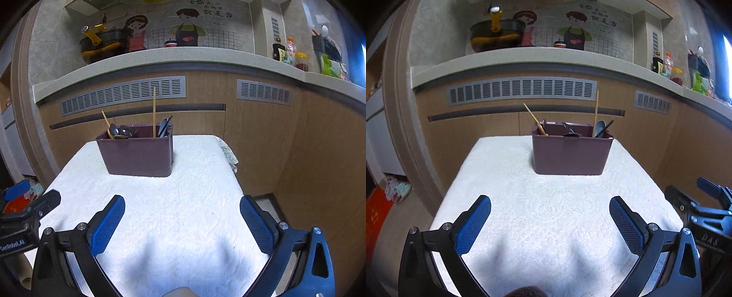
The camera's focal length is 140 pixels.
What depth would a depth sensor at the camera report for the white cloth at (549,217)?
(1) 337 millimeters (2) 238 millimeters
2
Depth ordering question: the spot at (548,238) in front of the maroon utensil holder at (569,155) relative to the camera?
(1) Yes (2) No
1
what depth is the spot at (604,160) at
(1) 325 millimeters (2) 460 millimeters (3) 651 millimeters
1
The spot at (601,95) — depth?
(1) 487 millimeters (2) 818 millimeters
1
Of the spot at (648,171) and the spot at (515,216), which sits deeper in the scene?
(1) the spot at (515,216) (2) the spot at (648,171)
2
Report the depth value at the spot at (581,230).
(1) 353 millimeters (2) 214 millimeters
2
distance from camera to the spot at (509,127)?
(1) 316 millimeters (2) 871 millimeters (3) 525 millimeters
3
